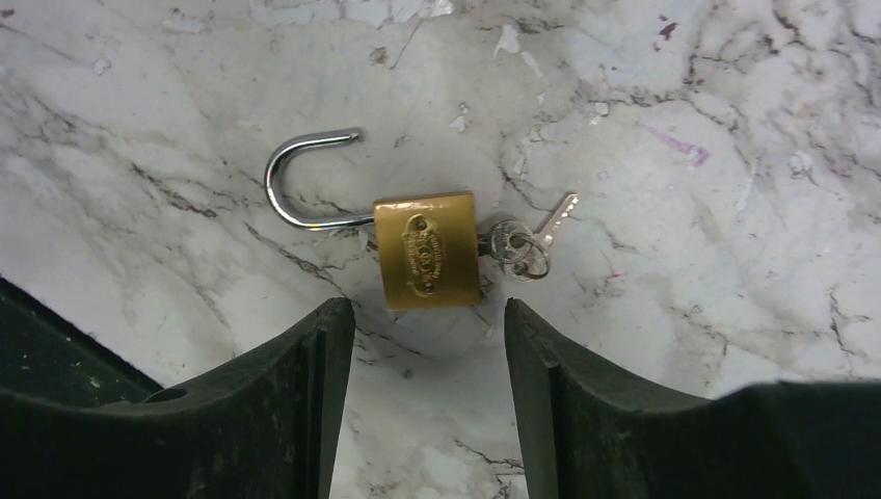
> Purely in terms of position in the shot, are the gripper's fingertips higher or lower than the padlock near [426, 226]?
lower
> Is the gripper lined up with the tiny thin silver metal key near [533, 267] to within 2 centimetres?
no
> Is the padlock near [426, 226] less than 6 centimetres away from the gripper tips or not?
yes
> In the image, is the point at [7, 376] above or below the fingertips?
below
